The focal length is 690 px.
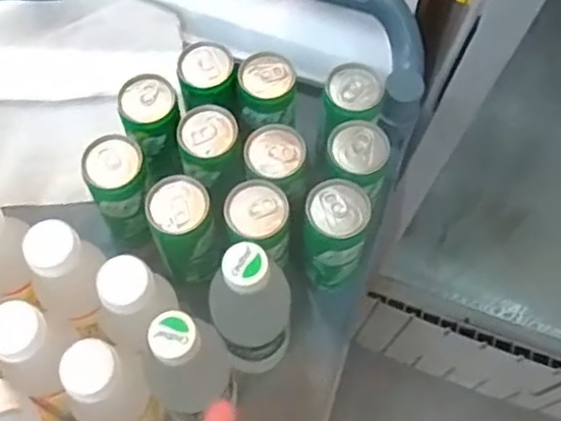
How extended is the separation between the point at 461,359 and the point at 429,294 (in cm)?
20.3

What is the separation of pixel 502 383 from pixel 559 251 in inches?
15.32

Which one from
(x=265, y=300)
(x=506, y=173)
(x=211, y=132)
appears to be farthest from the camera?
(x=506, y=173)

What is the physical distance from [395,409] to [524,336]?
36.0 cm

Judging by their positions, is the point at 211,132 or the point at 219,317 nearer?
the point at 219,317

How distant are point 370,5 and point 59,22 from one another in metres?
0.360

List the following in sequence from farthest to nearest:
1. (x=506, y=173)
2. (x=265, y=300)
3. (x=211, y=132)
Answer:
(x=506, y=173), (x=211, y=132), (x=265, y=300)

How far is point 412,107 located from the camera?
735 millimetres

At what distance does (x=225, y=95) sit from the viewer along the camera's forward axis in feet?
2.199

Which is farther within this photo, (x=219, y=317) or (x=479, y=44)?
(x=479, y=44)

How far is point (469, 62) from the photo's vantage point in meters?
0.687

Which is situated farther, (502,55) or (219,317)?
(502,55)

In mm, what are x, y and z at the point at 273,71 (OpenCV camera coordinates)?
(-7, -132, 639)

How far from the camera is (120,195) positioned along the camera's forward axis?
24.62 inches

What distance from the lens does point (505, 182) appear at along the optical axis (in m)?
0.926

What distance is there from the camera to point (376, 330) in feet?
4.891

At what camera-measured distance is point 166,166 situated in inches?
26.99

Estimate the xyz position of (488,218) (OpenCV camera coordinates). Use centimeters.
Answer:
(28.7, 0.8, 97.7)

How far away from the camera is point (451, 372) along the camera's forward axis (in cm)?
143.5

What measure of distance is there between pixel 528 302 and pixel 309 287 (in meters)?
0.644

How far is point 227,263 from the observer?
0.485 metres

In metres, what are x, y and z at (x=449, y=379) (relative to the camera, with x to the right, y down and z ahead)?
(0.337, 0.333, 1.444)

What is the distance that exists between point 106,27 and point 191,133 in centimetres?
25.6
